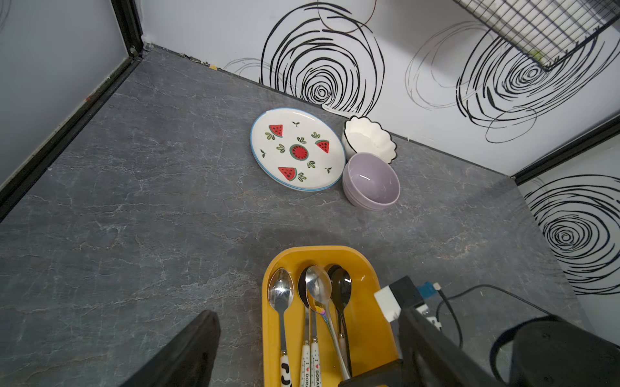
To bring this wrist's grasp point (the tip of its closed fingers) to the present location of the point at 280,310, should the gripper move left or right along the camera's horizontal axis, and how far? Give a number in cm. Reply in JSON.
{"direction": "left", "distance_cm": 3.9}

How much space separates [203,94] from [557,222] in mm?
1047

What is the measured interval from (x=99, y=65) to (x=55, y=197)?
291 mm

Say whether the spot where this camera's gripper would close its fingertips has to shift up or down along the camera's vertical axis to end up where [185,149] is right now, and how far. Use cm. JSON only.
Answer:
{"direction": "up", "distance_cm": 12.7}

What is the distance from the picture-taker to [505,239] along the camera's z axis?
56.9cm

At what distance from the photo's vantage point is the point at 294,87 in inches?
22.61

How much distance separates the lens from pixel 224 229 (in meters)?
0.339

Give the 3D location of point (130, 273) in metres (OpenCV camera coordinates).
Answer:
(-0.225, 0.092, 0.274)

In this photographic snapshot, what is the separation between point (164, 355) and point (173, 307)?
0.833ft

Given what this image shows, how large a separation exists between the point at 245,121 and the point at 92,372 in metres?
0.410

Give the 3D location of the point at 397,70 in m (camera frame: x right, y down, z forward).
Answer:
(0.223, -0.291, 0.535)

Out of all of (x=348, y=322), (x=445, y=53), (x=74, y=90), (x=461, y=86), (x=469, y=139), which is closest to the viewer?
(x=348, y=322)

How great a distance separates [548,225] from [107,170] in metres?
1.126

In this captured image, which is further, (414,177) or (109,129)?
(414,177)

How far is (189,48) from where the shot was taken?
51.2cm

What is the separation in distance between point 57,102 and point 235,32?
1.140 ft

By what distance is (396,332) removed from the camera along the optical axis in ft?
1.140

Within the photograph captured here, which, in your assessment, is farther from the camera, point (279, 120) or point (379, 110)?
point (379, 110)

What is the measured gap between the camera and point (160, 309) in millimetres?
267

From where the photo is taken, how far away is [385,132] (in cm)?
53.8

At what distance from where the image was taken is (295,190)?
0.420 metres

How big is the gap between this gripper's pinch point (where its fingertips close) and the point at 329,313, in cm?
25.5

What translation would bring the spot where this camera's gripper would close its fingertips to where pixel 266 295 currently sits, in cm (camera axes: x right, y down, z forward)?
(-4.9, 5.8, 15.6)

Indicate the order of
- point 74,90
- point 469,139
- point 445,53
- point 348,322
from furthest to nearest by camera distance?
point 469,139 → point 445,53 → point 74,90 → point 348,322

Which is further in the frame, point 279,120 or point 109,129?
point 279,120

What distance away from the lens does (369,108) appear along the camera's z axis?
61.2cm

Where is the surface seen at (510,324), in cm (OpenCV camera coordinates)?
(40.8, 24.3, 43.6)
